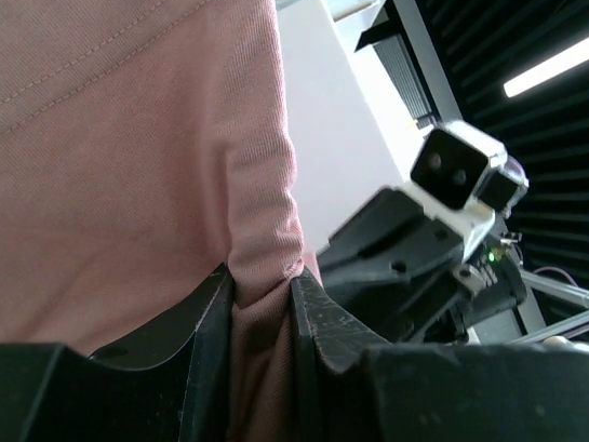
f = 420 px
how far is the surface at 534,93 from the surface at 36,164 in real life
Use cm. About 334.3 cm.
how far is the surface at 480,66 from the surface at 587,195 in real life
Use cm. About 125.4 cm.
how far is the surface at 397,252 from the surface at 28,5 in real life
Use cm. About 17.9 cm.
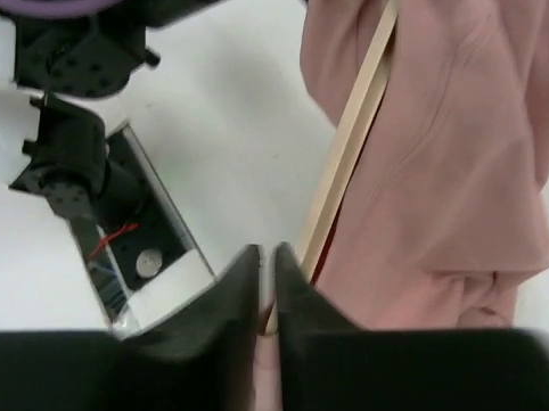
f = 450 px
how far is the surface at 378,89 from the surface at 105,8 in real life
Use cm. About 16.5 cm.
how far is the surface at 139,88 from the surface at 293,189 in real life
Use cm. About 27.4 cm.
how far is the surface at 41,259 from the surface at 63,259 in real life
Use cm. About 3.4 cm.
